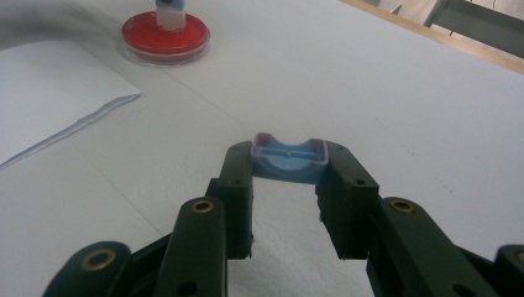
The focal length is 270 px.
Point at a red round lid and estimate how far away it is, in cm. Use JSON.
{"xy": [153, 40], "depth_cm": 23.5}
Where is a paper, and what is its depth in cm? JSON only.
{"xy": [61, 89], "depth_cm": 19.1}
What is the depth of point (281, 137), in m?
0.20
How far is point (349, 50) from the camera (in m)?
0.30
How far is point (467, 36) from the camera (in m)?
1.38
